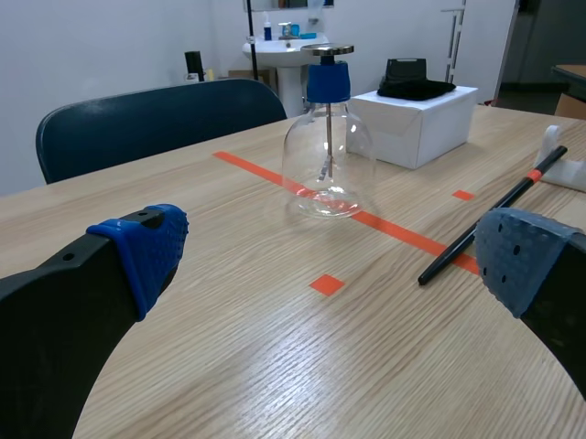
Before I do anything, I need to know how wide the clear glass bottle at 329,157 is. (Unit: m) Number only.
0.087
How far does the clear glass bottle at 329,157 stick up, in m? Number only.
0.101
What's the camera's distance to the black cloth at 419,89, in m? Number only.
0.492
